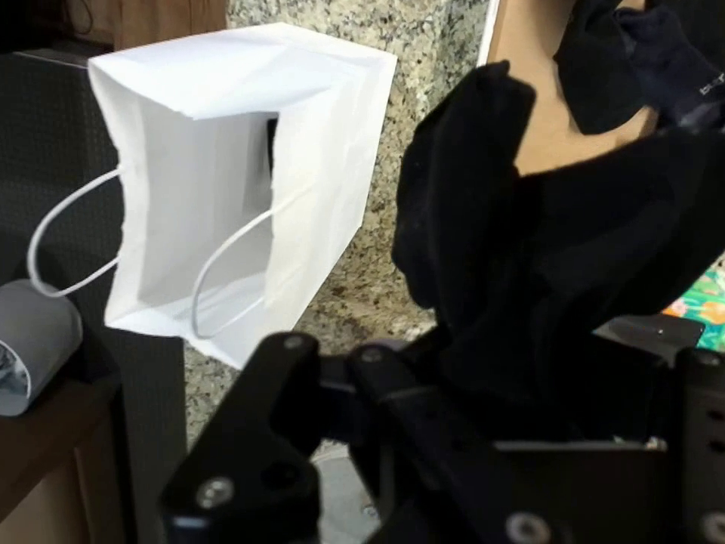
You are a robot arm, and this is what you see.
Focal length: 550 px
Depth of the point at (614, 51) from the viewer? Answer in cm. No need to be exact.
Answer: 57cm.
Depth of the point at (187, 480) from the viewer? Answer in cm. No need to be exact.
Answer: 9cm.
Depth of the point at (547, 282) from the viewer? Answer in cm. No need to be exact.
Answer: 12cm.
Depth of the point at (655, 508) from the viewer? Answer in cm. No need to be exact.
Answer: 8cm.
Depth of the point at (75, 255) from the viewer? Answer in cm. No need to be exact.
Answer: 198cm.
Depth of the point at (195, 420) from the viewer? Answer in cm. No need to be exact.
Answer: 85cm.
